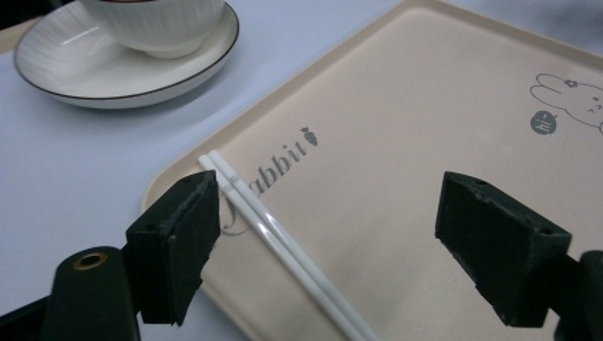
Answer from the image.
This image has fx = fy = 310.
Which one is farther, camera-wise: the point at (334, 259) or the point at (376, 36)?
The point at (376, 36)
is the point at (457, 49) behind the point at (379, 290) depth-wise
Yes
What's the length of the vector from the point at (457, 49) to the point at (19, 134) (centimeters)?
40.1cm
How far apart, point to point, are the point at (253, 60) and the point at (379, 290) (centimeters)?
23.7cm
